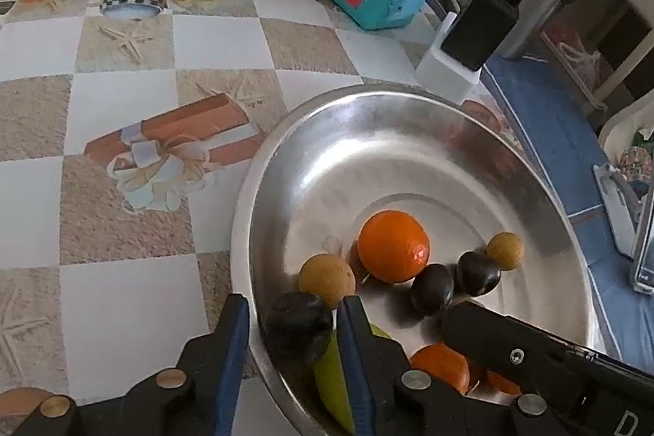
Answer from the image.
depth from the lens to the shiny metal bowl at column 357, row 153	23.0 cm.
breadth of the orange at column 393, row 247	3.6 cm.
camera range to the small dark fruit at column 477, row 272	19.5 cm.
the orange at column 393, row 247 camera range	17.7 cm.
